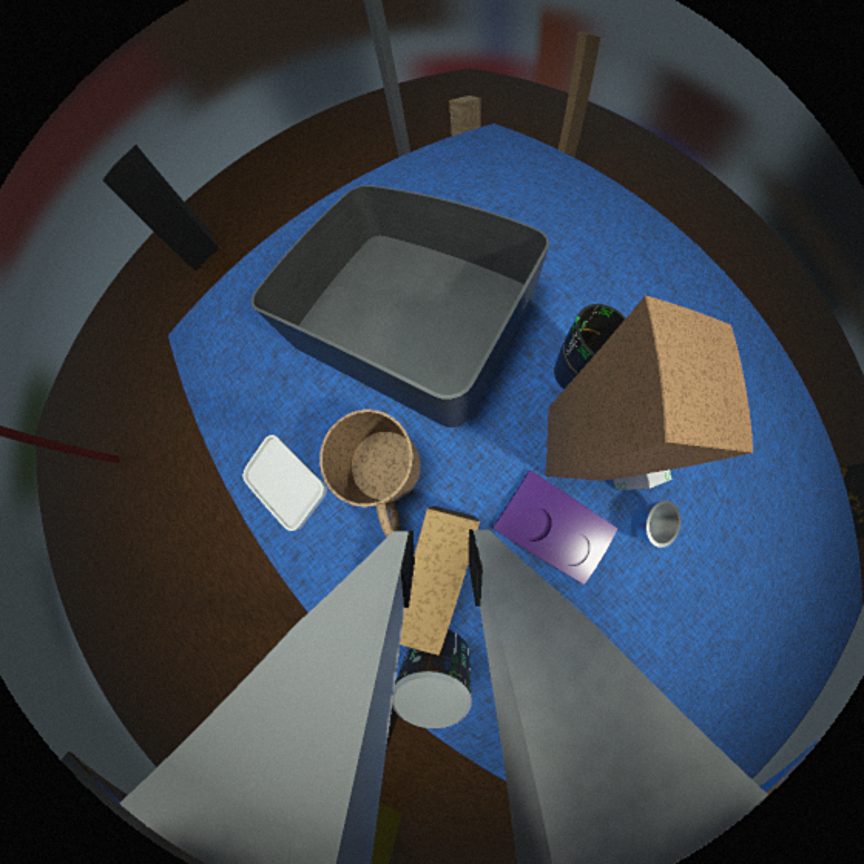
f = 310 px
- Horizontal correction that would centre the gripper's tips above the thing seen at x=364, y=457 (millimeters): 98
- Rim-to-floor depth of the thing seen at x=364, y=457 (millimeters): 78
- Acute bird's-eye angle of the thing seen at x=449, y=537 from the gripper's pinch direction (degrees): 74
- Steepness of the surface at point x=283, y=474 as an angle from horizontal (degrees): 0
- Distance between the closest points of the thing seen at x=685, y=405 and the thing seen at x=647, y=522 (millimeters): 55
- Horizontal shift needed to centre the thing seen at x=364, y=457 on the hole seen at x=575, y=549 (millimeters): 246
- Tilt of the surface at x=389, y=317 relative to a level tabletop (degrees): 0
